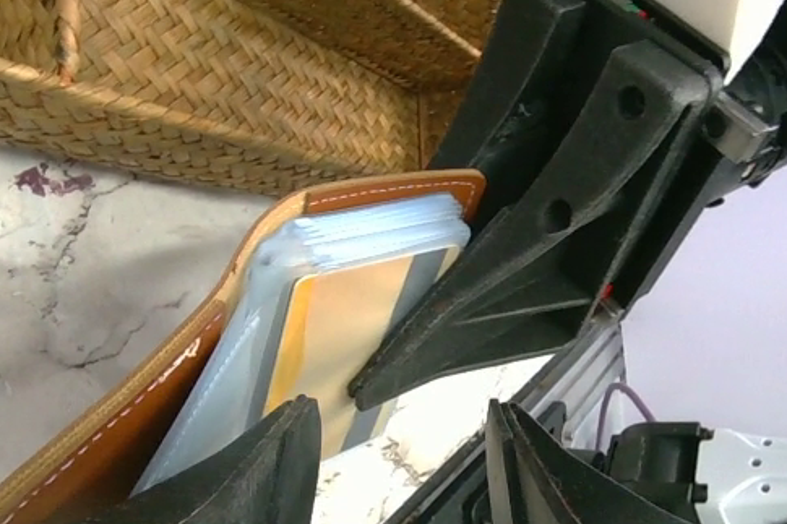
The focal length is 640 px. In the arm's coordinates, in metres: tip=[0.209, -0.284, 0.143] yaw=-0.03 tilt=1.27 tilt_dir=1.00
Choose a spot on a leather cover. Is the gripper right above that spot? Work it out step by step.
Leather cover: pixel (88, 469)
Going straight down, the gripper lands at: (84, 407)
Error right in the picture ≈ -0.059 m
Error up in the picture ≈ -0.008 m
Picture right, in the arm's axes = (cos(yaw), sin(yaw)) = (cos(-0.03), sin(-0.03)) = (1.000, -0.030)
Picture up, in the arm's axes = (-sin(yaw), cos(yaw)) = (0.030, 1.000)
Move = error right × picture right + error up × picture up = -0.059 × (1.000, -0.030) + (-0.008) × (0.030, 1.000) = (-0.059, -0.006) m
New position = tip + move = (0.209, -0.284) + (-0.059, -0.006) = (0.150, -0.290) m
Length of the move = √((-0.059)² + (-0.006)²) = 0.059 m
Lined up (within 0.02 m)? 0.059 ≥ 0.02, so no
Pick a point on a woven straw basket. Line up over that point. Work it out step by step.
Woven straw basket: pixel (271, 67)
Going straight down, the gripper lands at: (84, 407)
Error right in the picture ≈ 0.075 m
Error up in the picture ≈ 0.152 m
Picture right, in the arm's axes = (cos(yaw), sin(yaw)) = (cos(-0.03), sin(-0.03)) = (1.000, -0.030)
Picture up, in the arm's axes = (-sin(yaw), cos(yaw)) = (0.030, 1.000)
Move = error right × picture right + error up × picture up = 0.075 × (1.000, -0.030) + 0.152 × (0.030, 1.000) = (0.080, 0.150) m
New position = tip + move = (0.209, -0.284) + (0.080, 0.150) = (0.289, -0.134) m
Length of the move = √(0.080² + 0.150²) = 0.170 m
Lined up before moving (within 0.02 m)? 0.170 ≥ 0.02, so no
